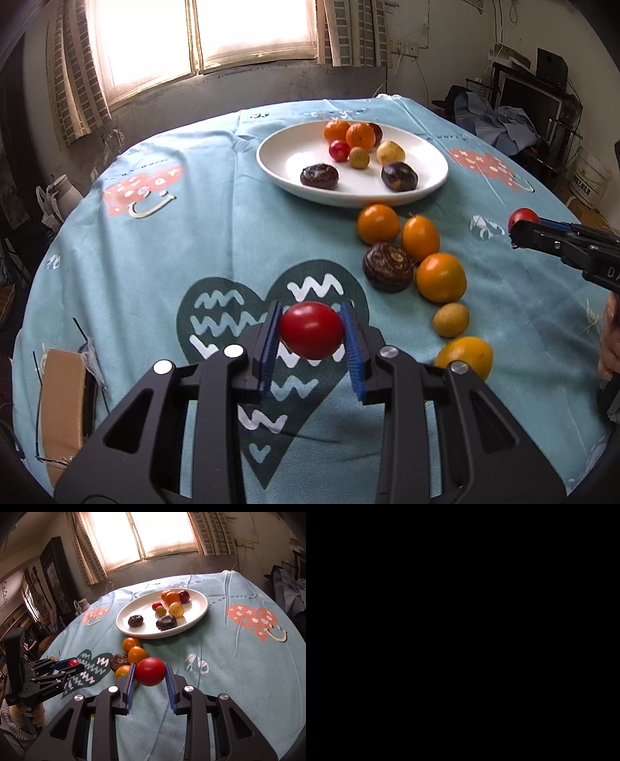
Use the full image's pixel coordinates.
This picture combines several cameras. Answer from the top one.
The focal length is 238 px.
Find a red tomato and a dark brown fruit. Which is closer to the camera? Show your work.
Red tomato: pixel (312, 330), depth ≈ 10.0 cm
Dark brown fruit: pixel (387, 267), depth ≈ 17.0 cm
Compare the depths: 10.0 < 17.0
Closer to the camera: red tomato
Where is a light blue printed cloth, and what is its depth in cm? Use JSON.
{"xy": [174, 248], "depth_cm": 21.2}
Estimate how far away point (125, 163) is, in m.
0.411
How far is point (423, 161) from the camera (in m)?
0.305
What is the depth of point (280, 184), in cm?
24.3
